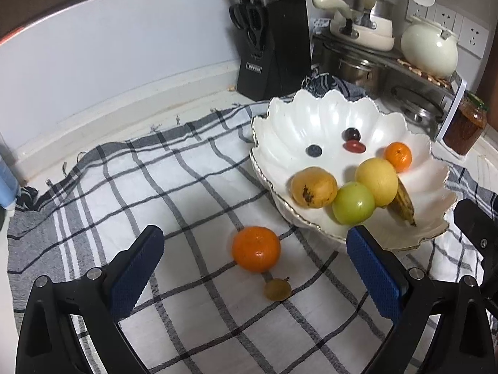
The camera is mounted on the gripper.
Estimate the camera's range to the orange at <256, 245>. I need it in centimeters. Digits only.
19
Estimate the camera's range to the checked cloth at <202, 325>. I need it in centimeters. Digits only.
16
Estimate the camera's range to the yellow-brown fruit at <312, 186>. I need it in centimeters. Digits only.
23
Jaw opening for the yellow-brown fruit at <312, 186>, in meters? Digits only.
0.05
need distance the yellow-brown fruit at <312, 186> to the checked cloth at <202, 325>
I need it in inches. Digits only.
7
